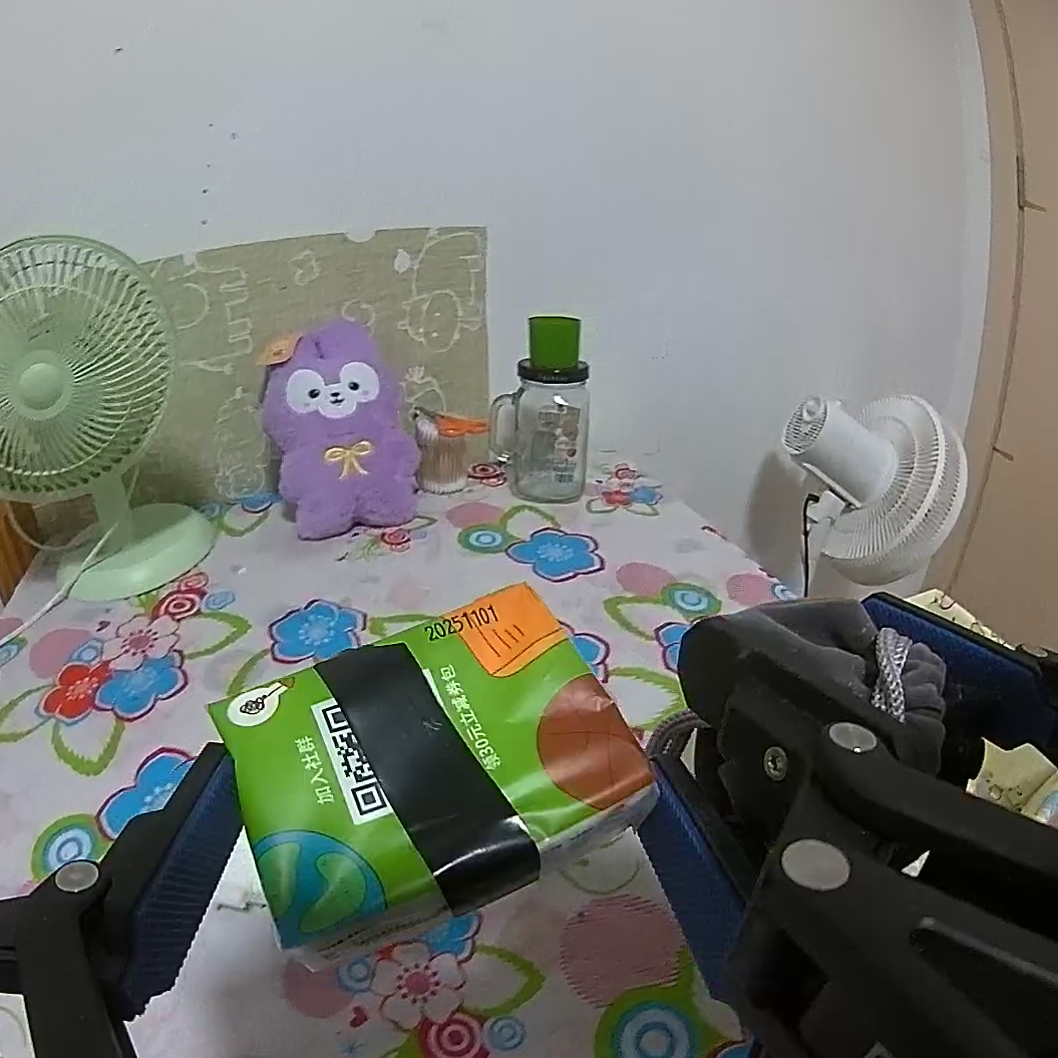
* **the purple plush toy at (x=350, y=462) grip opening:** 12 cm
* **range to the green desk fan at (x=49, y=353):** 36 cm
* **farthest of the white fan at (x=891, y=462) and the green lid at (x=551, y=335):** the white fan
